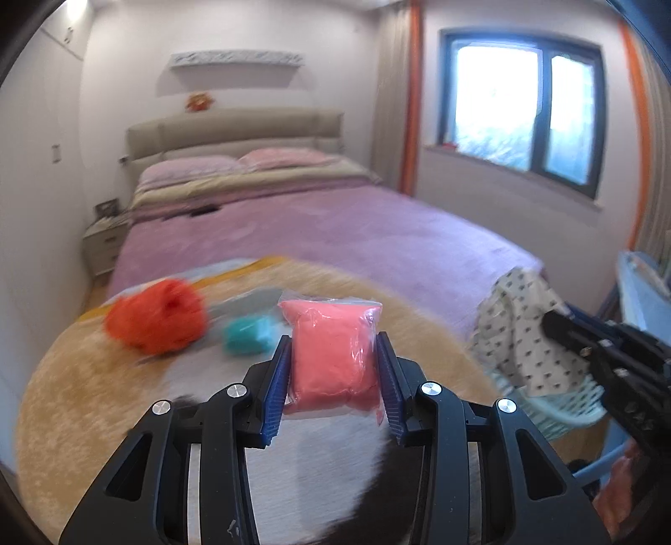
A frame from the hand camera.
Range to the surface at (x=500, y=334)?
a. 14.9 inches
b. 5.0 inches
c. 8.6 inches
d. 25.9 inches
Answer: b. 5.0 inches
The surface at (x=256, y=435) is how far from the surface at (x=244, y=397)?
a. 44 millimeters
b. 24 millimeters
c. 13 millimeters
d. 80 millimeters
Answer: c. 13 millimeters
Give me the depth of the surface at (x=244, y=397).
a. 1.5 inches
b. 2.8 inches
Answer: b. 2.8 inches
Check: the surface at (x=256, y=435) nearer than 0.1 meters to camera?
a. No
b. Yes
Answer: b. Yes
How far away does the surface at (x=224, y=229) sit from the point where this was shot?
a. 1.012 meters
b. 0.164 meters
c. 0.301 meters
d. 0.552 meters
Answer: a. 1.012 meters
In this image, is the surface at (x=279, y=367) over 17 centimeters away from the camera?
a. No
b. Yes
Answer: a. No
